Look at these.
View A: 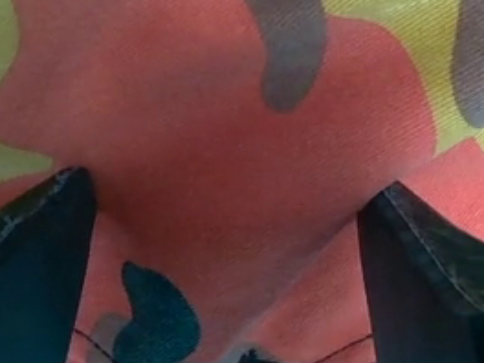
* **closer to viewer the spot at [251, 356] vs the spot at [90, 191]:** The spot at [90, 191]
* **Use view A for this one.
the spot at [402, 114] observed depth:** 124 mm
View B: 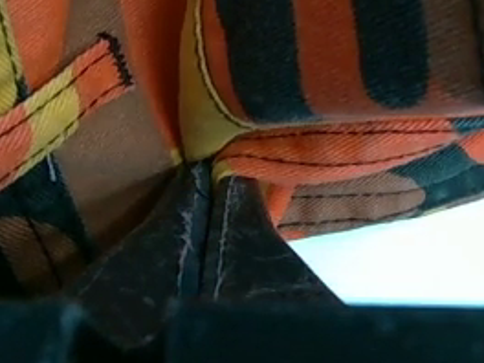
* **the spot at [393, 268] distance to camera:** 190 mm
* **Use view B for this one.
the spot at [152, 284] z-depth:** 88 mm
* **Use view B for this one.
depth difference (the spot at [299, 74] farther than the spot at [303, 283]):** 26 mm
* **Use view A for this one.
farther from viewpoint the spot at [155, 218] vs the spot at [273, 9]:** The spot at [155, 218]
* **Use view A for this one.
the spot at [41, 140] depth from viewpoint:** 128 mm
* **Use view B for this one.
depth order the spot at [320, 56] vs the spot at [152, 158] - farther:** The spot at [152, 158]
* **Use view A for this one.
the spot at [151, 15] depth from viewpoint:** 111 mm
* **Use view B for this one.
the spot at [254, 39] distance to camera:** 116 mm
